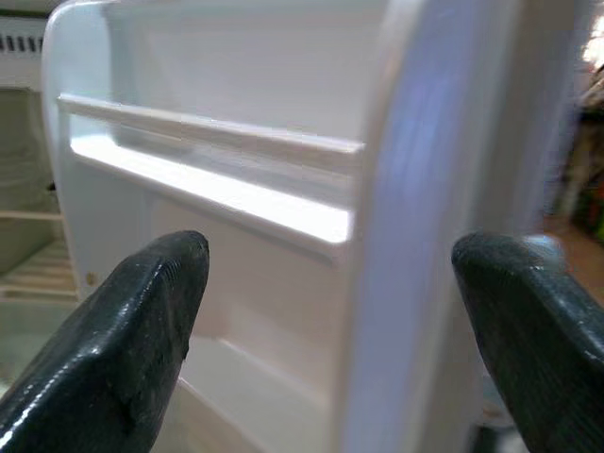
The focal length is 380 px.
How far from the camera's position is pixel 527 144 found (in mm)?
192

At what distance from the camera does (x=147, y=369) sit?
65 millimetres

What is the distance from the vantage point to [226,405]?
0.34m

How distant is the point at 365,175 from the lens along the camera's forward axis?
17.5 cm

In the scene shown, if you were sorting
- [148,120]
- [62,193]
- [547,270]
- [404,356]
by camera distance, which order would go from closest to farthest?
[547,270]
[404,356]
[148,120]
[62,193]

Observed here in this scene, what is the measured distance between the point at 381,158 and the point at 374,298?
0.237 feet

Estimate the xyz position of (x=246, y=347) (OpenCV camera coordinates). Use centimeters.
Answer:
(-5.6, 12.8, 39.2)

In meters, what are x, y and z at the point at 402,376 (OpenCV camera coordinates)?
(0.059, 0.091, 0.225)

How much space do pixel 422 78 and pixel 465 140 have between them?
1.53 inches

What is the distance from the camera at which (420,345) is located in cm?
22.1

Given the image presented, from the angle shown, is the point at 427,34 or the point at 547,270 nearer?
the point at 547,270

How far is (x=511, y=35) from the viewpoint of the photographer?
163mm

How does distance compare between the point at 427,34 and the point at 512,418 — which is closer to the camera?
the point at 512,418

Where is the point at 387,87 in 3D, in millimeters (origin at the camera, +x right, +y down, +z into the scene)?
(36, -56, 160)

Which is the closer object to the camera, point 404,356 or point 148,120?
point 404,356

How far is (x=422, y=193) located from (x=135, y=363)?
0.15 metres

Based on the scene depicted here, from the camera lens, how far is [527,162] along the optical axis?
0.641ft

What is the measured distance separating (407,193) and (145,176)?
0.23 m

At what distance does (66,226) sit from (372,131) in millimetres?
359

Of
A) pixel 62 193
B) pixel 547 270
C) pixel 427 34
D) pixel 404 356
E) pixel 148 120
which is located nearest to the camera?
pixel 547 270

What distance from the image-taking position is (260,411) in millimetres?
337

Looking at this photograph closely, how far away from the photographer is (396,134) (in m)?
0.17

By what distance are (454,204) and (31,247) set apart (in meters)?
0.99
